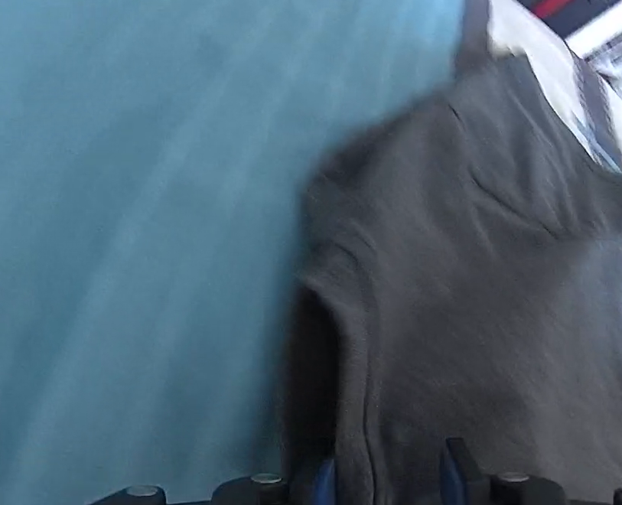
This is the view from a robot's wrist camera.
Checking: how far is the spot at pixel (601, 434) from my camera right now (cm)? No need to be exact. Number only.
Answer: 22
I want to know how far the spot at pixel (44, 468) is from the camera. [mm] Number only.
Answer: 123
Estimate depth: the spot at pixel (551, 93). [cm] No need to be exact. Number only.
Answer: 44
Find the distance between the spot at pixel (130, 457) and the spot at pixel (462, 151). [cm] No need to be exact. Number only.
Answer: 20
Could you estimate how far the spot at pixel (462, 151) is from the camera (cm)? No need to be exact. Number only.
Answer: 26
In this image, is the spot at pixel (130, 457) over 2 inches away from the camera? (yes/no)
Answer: Yes.
